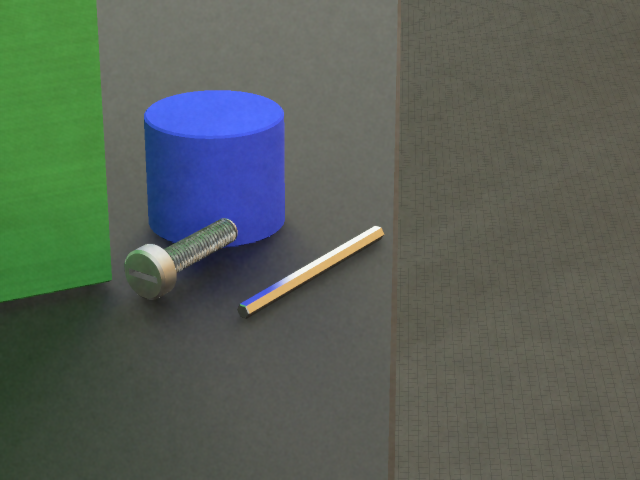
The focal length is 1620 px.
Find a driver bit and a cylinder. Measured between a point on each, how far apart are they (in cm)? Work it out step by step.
Driver bit: at (309, 272), depth ~ 58.8 cm
Cylinder: at (215, 164), depth ~ 60.3 cm
Gap across the image ~ 5.3 cm
Depth gap = 60.3 - 58.8 = 1.5 cm
Total distance = sqrt(gap across the image**2 + depth gap**2) = sqrt(5.3**2 + 1.5**2) = 5.5 cm
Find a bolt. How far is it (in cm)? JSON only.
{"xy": [163, 265], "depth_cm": 56.8}
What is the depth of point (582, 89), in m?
3.348
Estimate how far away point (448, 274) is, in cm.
252.9
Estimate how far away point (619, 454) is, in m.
2.043
